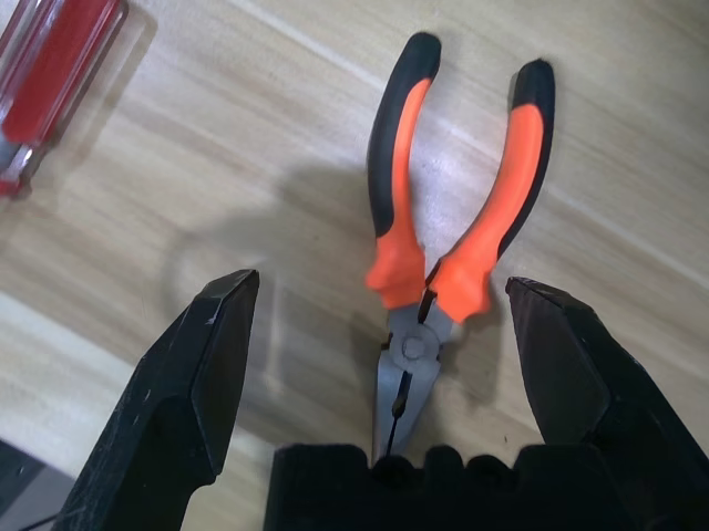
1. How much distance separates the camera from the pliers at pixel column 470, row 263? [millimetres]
143 mm
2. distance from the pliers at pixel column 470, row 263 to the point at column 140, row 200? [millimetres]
121 mm
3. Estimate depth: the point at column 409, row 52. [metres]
0.138 m
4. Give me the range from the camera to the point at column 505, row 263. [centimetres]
16.1 cm
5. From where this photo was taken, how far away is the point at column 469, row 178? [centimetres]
15.9 cm
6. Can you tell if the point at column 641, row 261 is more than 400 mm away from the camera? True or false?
false
